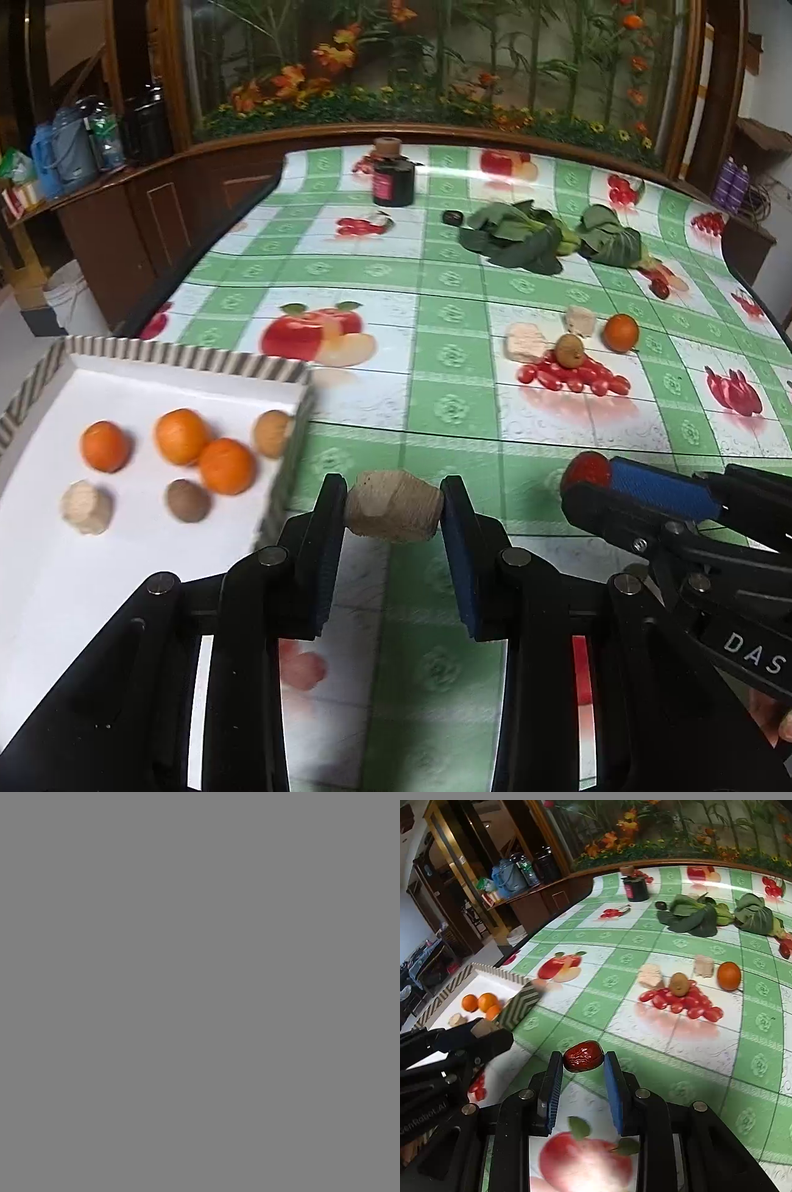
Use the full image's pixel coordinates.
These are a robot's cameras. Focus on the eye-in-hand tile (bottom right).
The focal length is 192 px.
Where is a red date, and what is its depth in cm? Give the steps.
Position in the image: (583, 1056)
Endpoints: (579, 1042), (587, 1071)
Apparent size = √((587 − 579)² + (1071 − 1042)²) = 30 px
Actual size ≈ 1.9 cm
Distance = focal length × actual size / apparent size = 192 × 1.9 / 30 = 12.2 cm
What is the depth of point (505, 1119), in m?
0.06
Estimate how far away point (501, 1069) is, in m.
0.21
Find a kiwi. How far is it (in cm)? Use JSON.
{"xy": [679, 983], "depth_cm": 17.8}
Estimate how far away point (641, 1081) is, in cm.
15.2
